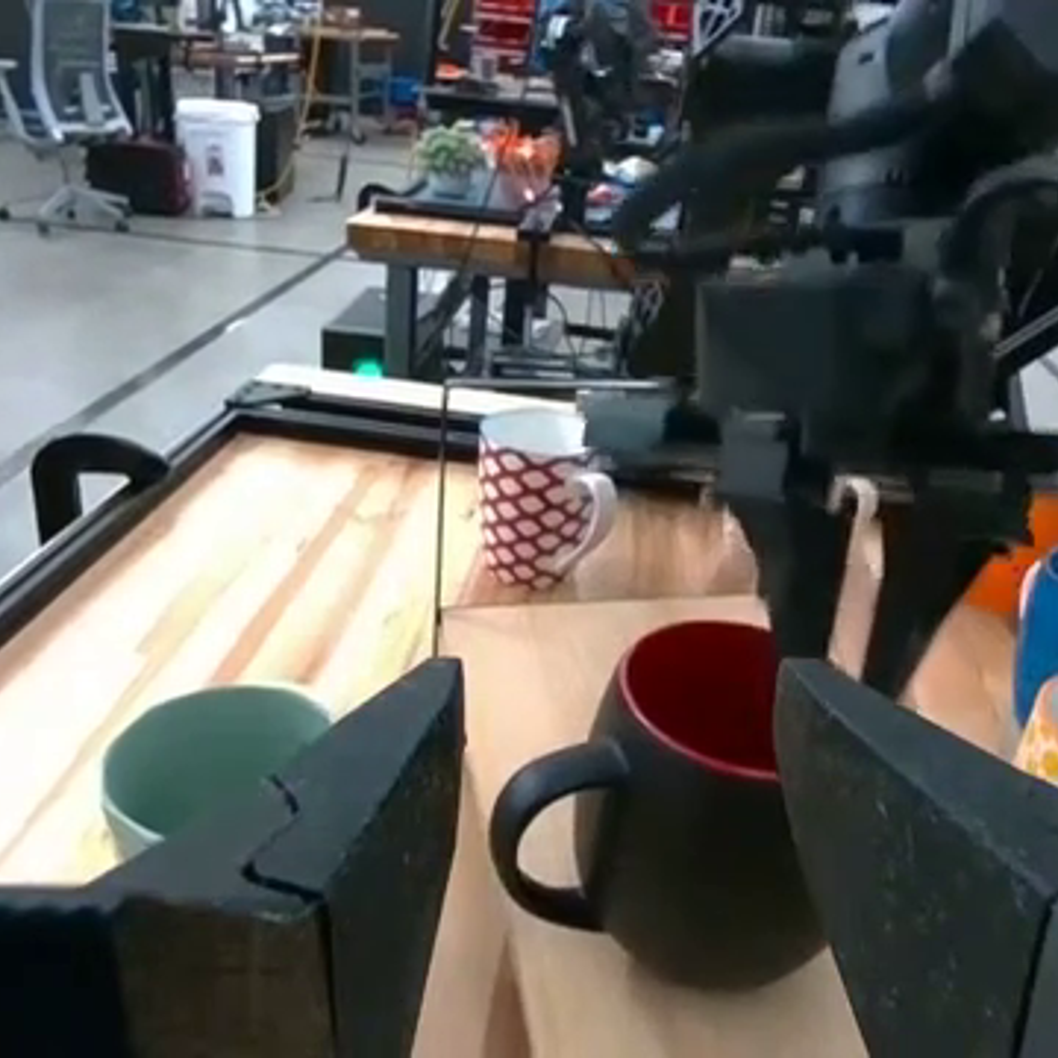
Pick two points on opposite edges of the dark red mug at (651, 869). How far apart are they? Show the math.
Physical size ≈ 11.1 cm
Endpoints: (617, 665), (671, 980)
Apparent size = √((671 − 617)² + (980 − 665)²) = 320 px
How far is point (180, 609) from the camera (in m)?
0.602
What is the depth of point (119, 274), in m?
4.545
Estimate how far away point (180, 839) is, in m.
0.065
